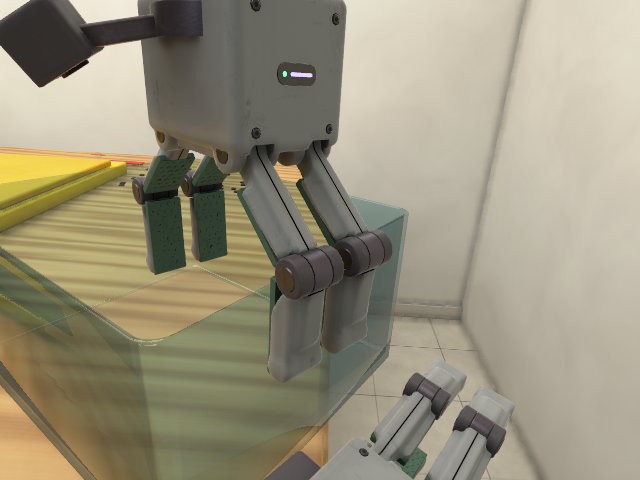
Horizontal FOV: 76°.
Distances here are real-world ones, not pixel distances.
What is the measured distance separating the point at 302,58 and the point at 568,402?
4.057 feet

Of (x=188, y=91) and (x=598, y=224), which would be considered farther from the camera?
(x=598, y=224)

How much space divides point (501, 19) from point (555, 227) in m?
0.820

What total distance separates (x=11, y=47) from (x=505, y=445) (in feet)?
4.952

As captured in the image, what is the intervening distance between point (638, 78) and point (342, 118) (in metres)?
0.964

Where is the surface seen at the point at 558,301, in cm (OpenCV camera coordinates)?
(66.9, 17.2, 115.2)

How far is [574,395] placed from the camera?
3.462 feet

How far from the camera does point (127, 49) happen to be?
156.9cm

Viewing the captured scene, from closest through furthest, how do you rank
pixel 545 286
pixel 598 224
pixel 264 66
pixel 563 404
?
pixel 264 66
pixel 598 224
pixel 563 404
pixel 545 286

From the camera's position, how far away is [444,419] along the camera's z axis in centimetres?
136.9

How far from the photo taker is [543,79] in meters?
1.312

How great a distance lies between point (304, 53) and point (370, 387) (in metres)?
1.478

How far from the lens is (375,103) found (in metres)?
1.612

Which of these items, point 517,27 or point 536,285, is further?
point 517,27

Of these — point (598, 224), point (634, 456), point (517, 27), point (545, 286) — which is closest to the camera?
point (634, 456)

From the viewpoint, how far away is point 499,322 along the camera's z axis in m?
1.521

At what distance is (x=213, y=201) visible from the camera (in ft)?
0.857

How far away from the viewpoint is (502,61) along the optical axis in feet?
5.055

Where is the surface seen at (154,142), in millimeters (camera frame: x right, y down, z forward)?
(-684, -403, 1698)

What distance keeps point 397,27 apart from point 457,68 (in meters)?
0.274

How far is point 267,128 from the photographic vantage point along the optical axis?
15.5cm

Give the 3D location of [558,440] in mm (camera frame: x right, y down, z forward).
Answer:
(645, 542, 1112)

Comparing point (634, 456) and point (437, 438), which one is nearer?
point (634, 456)
